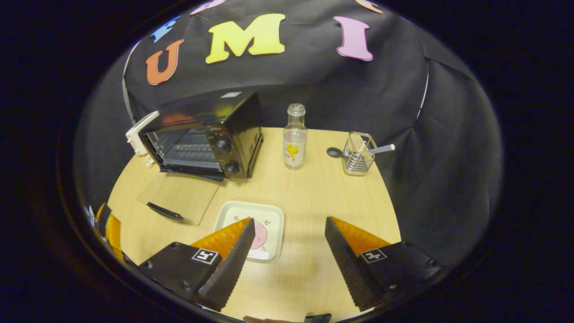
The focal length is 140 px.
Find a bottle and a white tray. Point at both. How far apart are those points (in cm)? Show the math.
Bottle: at (294, 141), depth ≈ 34.1 cm
White tray: at (268, 215), depth ≈ 30.5 cm
Difference across the image ≈ 20.2 cm
Depth difference = 34.1 − 30.5 = 3.6 cm
Straight-line distance = √(difference across the image² + depth difference²) = √(20.2² + 3.6²) = 20.5 cm
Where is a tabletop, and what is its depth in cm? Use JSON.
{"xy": [313, 197], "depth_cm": 34.3}
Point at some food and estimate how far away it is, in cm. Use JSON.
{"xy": [258, 237], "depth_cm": 26.4}
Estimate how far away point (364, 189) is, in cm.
35.9
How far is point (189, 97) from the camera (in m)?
0.479
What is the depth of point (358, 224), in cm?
28.3
